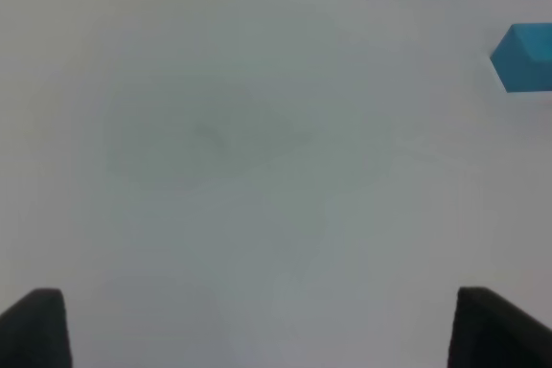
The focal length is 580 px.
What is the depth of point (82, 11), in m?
0.480
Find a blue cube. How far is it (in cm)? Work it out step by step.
Location: (523, 57)
Edge pixels: (521, 24), (521, 91)
Size in pixels = 91 - 24 = 67 px
True size ~ 5.2 cm
Distance from the camera = focal length * true size / size in pixels = 580 * 5.2 / 67 = 45.0 cm
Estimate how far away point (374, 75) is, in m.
0.470
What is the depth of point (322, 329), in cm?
34.1
